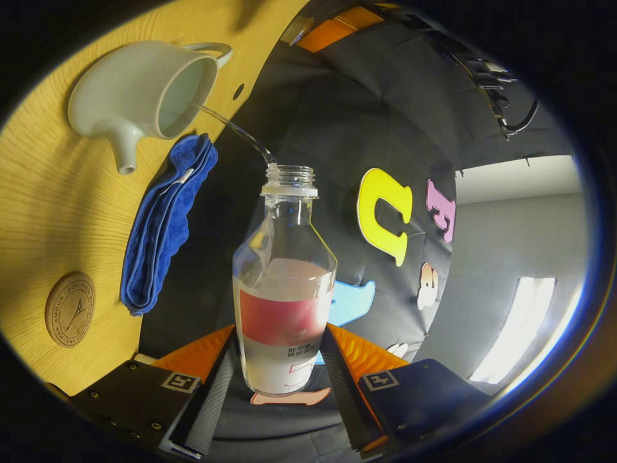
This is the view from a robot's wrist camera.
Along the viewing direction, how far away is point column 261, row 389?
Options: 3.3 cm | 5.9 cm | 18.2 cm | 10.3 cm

10.3 cm

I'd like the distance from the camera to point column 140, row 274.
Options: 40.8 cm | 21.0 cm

21.0 cm

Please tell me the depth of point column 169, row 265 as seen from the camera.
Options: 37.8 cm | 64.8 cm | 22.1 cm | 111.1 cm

37.8 cm

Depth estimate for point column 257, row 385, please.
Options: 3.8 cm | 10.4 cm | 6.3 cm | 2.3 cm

10.4 cm

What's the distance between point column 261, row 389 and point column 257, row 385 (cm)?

0.5 cm

